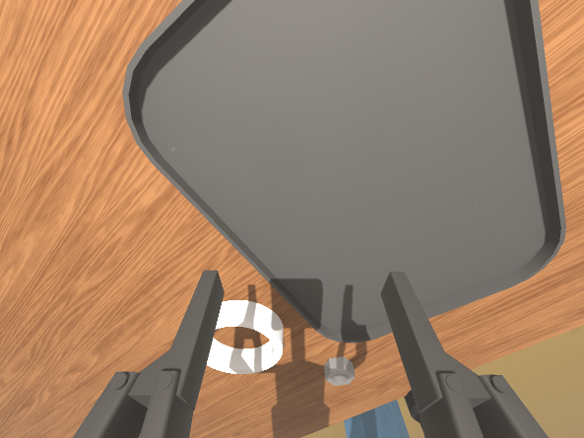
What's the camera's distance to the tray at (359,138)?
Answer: 167 mm
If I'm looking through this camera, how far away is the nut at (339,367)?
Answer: 291 mm
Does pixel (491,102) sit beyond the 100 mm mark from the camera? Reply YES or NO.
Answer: YES
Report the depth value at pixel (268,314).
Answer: 250 mm
